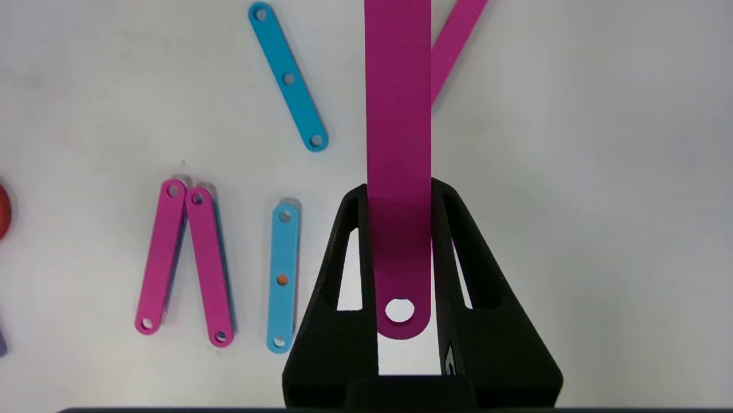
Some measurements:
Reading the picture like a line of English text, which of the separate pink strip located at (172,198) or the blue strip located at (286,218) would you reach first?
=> the separate pink strip
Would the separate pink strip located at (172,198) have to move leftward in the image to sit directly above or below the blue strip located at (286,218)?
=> no
